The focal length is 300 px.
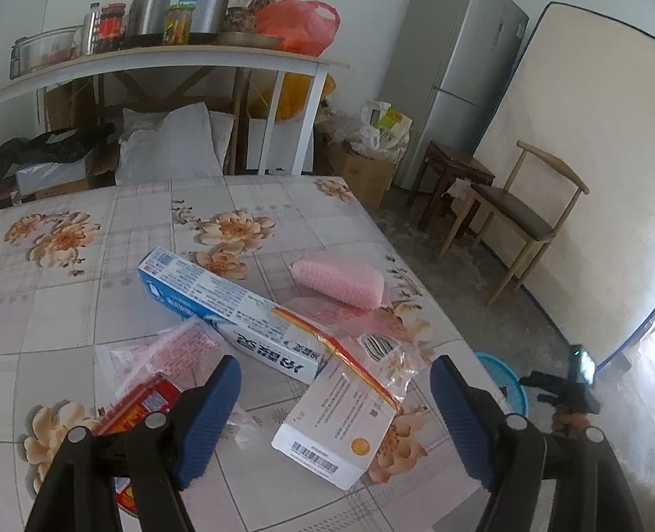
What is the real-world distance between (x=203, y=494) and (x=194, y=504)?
12 mm

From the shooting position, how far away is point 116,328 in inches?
9.72

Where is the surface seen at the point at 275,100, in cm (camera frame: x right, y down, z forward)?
(-22.9, -73.0, 116.1)

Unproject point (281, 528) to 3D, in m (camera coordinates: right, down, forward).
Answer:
(-0.034, 0.189, 0.153)

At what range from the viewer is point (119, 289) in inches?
11.17

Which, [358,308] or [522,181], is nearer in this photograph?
[358,308]

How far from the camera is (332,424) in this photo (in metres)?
0.201

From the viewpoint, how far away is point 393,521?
0.169m

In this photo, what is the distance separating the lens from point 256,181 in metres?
0.538

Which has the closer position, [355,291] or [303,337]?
[303,337]

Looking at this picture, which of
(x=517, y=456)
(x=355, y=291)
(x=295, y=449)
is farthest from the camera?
(x=355, y=291)

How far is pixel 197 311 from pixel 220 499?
0.540ft

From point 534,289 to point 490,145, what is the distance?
3.046ft

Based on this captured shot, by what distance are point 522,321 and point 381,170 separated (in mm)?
1069

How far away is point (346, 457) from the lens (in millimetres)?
182

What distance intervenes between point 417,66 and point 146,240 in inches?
77.20

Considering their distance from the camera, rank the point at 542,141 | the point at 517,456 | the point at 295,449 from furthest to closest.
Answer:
the point at 542,141 > the point at 295,449 > the point at 517,456

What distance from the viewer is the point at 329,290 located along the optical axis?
306 millimetres

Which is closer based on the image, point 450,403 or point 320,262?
point 450,403

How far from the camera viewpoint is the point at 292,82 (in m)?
1.427

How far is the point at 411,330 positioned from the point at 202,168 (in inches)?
47.75

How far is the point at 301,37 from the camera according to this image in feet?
2.451

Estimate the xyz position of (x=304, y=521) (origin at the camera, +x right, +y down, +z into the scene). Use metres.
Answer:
(-0.018, 0.187, 0.162)
